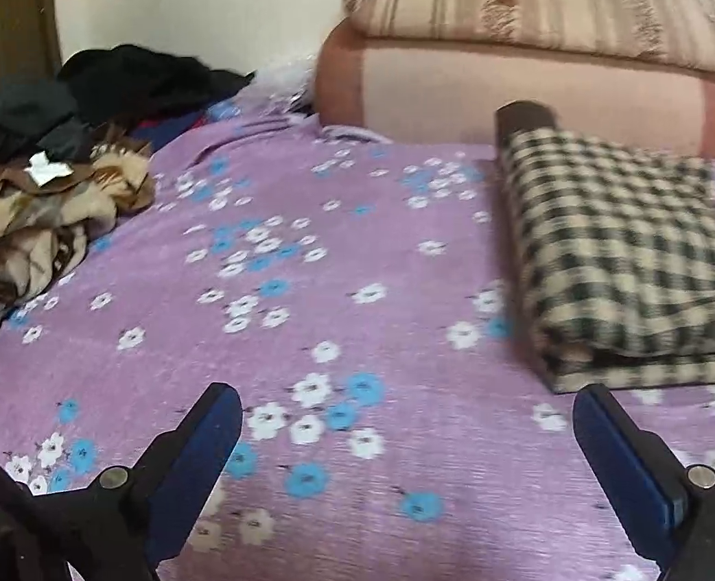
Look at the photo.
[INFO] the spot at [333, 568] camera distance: 17 centimeters
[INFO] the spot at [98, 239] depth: 45 centimeters
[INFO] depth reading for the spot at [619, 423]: 8 centimeters
